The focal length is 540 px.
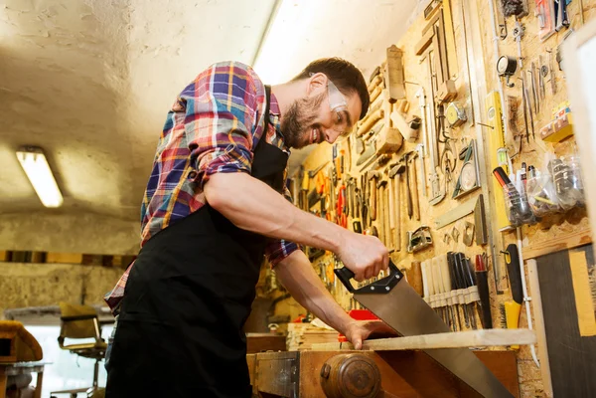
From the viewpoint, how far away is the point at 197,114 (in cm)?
157

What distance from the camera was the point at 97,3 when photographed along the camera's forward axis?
3.64 m

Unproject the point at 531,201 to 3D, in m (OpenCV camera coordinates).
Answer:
(0.97, 0.01, 2.24)

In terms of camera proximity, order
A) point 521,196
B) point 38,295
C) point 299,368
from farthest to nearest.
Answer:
point 38,295 > point 521,196 > point 299,368

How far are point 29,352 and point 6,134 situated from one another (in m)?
2.42

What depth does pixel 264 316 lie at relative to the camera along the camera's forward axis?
23.5 ft

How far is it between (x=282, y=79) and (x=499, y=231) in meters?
2.45

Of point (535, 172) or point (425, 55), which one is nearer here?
point (535, 172)

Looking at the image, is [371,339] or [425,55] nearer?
[371,339]

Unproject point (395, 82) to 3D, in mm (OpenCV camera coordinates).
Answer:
(669, -798, 3686)

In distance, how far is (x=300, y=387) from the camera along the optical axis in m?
1.97

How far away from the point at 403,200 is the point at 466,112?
2.80ft

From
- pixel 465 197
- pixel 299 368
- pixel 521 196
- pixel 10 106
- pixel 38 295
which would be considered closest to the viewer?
pixel 299 368

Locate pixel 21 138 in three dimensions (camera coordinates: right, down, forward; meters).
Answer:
(-3.03, -0.66, 5.91)

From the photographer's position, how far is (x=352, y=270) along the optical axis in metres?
1.61

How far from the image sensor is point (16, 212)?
8969mm

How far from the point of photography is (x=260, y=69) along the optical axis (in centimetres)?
430

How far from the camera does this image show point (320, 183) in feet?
17.4

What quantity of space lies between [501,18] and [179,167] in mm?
1907

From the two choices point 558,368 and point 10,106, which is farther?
point 10,106

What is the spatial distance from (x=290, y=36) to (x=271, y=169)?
2354mm

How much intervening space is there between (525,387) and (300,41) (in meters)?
2.71

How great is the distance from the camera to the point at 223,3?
3590 mm
